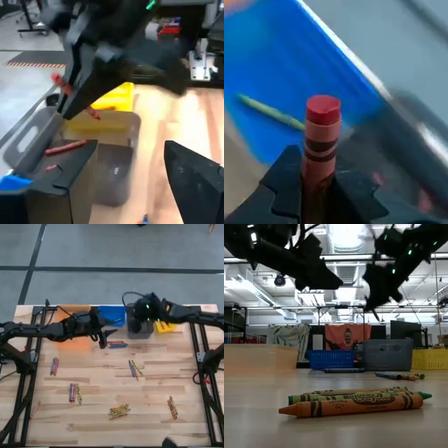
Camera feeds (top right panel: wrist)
Input: the depth at point (388, 25)? (in millimeters)
Output: About 1520 mm.
Input: distance point (388, 25) and point (374, 192)
(in millimeters)
Output: About 1534 mm.
Input: which is nearer, point (349, 1) or the red crayon at (318, 149)
Output: The red crayon at (318, 149).
Input: Which of point (374, 192) and point (430, 172) is at the front, depth-wise?
Output: Point (374, 192).
Input: What's the range from the camera to point (230, 116)? (in millimeters)
Output: About 273 mm.
Input: The red crayon at (318, 149) and point (430, 172): distance? (in millimeters)
Output: About 208 mm.
Input: How far do you reckon point (349, 1) is from point (230, 116)? (in millimeters)
Output: About 1406 mm.
